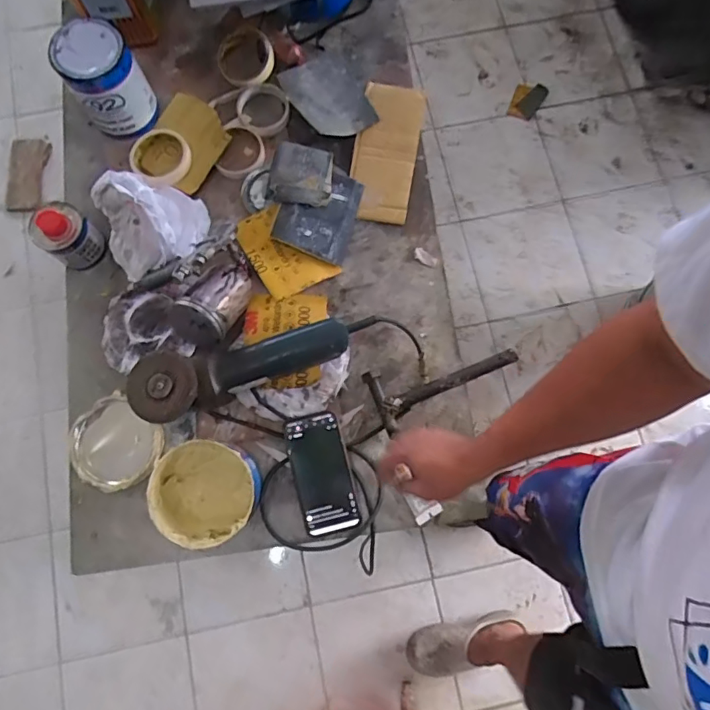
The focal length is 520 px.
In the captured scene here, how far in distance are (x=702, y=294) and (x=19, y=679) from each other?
1528 mm

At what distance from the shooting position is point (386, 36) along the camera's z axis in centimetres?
87.2

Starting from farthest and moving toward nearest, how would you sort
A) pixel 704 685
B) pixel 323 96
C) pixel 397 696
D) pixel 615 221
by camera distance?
pixel 615 221 → pixel 397 696 → pixel 323 96 → pixel 704 685

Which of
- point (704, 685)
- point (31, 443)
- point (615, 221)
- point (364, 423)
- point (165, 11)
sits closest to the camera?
point (704, 685)

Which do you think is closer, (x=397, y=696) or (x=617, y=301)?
(x=397, y=696)

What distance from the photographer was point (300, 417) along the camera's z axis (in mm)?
721

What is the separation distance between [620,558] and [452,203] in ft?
3.86

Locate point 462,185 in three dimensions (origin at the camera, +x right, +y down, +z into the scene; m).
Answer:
(0.305, -0.480, 1.470)

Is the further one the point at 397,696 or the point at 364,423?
the point at 397,696

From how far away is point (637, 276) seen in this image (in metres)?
1.40

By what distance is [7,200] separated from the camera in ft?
4.74

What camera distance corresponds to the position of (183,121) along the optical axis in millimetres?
818

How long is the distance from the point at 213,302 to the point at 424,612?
0.95 m

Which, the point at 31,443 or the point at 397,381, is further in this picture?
the point at 31,443

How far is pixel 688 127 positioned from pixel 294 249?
1.38 metres

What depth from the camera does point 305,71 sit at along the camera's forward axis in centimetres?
84.2

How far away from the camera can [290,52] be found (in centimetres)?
82.9

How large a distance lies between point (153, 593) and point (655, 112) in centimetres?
187.8

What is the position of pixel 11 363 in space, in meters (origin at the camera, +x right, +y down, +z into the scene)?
(-0.887, 0.022, 1.341)

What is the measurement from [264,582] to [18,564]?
0.59 metres

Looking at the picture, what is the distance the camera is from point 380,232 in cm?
80.4

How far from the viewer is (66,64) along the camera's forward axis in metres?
0.70

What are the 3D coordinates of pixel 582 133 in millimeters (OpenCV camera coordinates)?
(663, -643, 1510)
